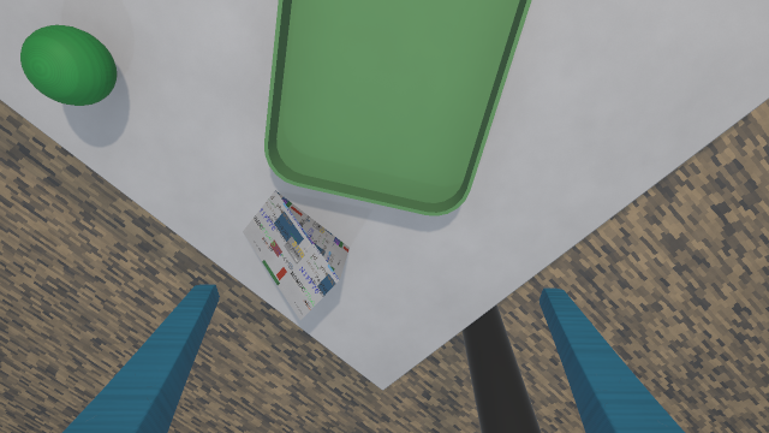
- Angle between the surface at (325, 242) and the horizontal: 90°
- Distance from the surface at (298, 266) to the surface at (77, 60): 8.6 inches
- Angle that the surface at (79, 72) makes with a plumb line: 41°
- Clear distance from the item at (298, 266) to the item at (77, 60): 5.7 inches
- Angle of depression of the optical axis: 67°
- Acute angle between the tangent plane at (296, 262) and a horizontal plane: 34°
